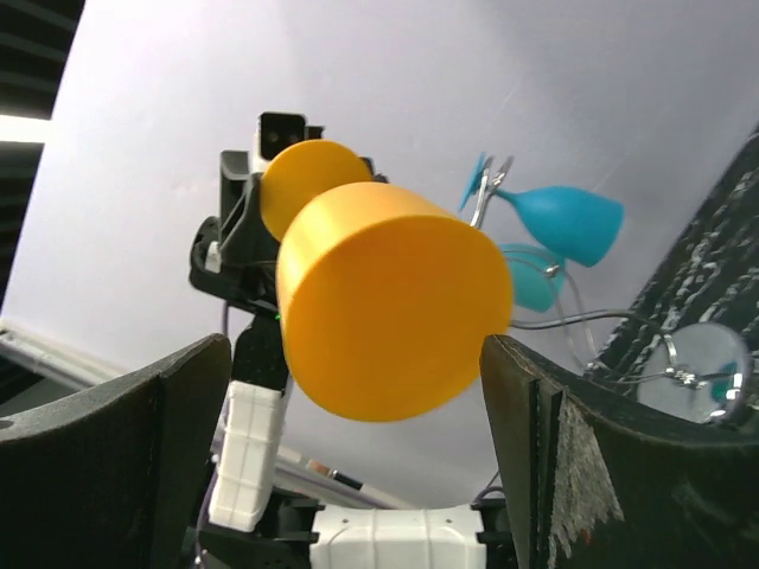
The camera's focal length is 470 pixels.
Relative to the jaws, the side-to-side position of the bowl located at (391, 302) is 1.2 centimetres to the right.
The approach-axis offset between the TCP and the bowl located at (391, 302) is 1.5 centimetres.
